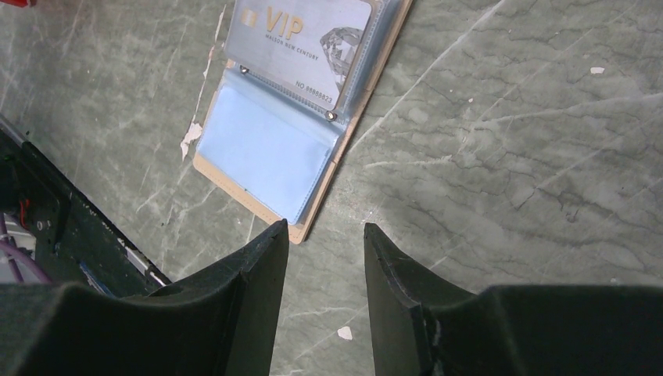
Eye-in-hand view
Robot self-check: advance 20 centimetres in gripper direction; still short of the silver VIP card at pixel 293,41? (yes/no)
No.

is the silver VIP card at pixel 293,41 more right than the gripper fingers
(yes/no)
No.

